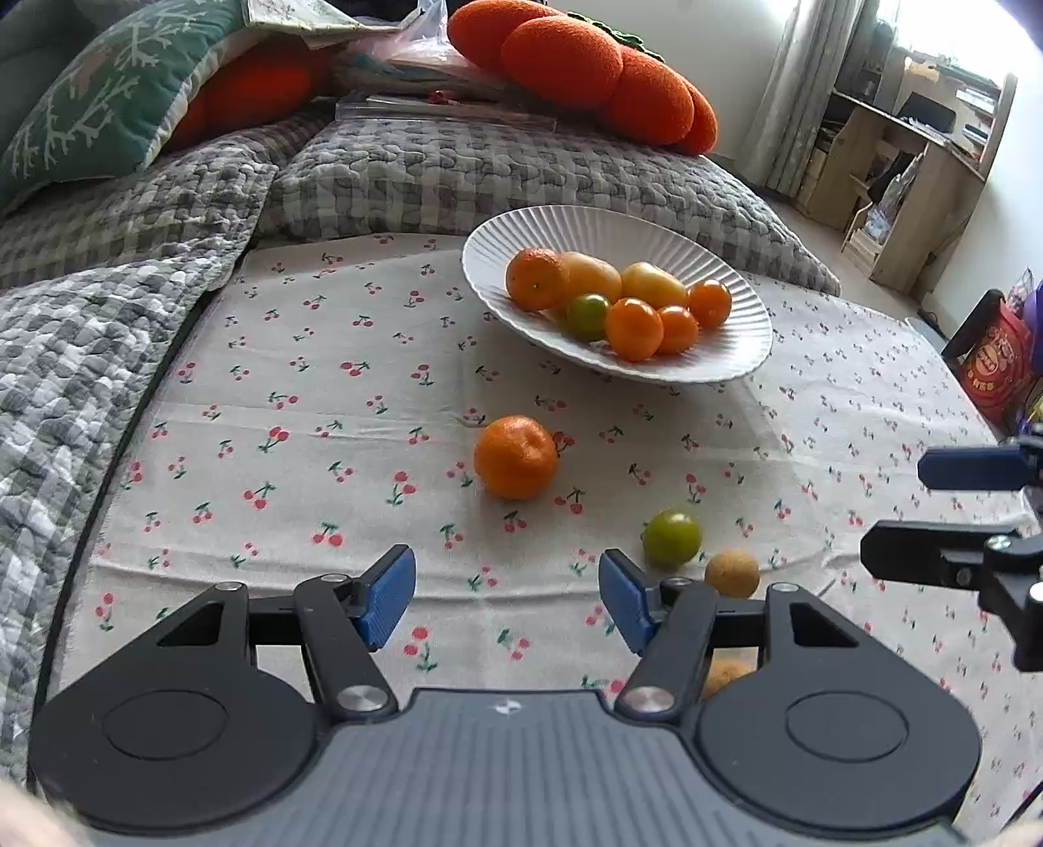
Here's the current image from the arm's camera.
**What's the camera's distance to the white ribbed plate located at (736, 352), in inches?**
10.9 in.

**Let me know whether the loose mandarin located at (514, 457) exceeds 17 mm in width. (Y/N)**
Y.

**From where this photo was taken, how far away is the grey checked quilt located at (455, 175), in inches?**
14.2 in.

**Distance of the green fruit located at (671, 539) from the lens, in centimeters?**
20.4 cm.

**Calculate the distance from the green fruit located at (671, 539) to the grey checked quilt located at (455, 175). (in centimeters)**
33.2 cm.

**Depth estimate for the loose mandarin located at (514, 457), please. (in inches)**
8.3 in.

